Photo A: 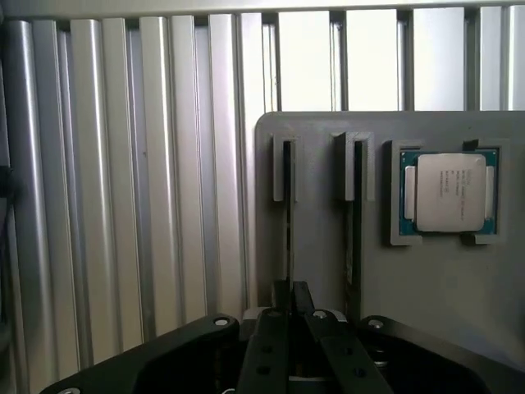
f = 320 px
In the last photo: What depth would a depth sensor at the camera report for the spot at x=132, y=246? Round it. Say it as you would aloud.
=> Nineteen centimetres.
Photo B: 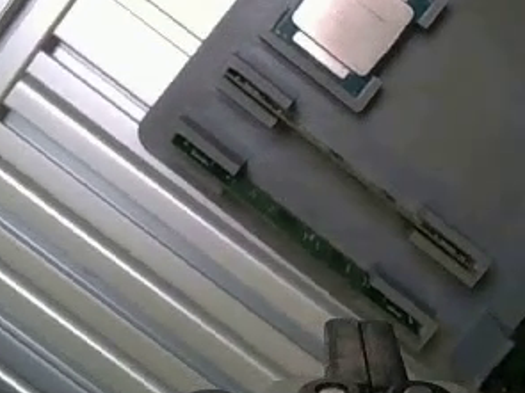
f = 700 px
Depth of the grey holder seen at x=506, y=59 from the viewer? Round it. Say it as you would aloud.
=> Thirty-one centimetres.
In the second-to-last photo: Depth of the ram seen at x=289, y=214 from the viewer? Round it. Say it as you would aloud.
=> Seventeen centimetres.
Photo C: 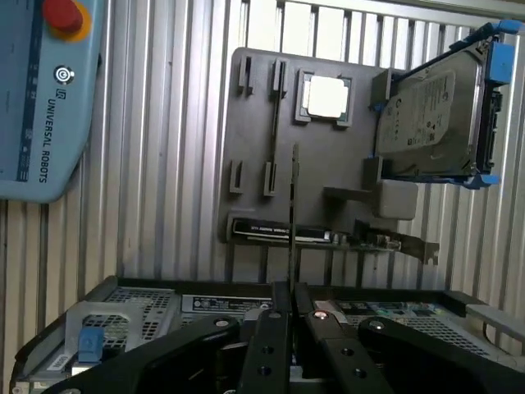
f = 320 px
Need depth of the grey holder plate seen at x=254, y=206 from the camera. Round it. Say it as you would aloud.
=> Thirty-six centimetres.
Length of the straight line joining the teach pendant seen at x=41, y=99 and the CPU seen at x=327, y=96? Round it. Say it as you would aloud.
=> Twenty-eight centimetres.
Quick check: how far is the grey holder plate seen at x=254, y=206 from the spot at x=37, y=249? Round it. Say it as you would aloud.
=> Twenty-four centimetres.
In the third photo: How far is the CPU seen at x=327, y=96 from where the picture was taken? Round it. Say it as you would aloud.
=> Thirty-five centimetres.
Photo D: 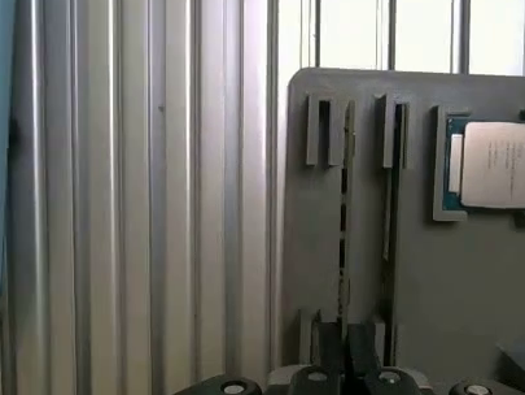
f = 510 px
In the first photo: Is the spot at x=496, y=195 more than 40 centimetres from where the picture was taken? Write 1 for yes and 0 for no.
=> 0
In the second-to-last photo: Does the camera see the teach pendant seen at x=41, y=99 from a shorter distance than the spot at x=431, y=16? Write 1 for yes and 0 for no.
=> 1
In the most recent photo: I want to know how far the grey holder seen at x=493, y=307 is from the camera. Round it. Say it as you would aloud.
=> Twenty-six centimetres.
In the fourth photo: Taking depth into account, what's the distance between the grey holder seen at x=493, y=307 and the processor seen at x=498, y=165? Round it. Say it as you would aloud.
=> Eight centimetres.
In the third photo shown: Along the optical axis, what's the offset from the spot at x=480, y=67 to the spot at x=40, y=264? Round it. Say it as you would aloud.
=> Eleven centimetres.
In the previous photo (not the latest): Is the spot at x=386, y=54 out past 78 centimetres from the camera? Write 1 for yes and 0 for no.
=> 0
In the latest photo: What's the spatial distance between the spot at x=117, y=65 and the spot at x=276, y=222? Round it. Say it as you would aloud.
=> Twelve centimetres.
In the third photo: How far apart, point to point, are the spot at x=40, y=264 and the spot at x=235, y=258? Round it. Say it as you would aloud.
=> Twenty-one centimetres.
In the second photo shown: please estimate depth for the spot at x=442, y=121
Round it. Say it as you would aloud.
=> Thirty-one centimetres.
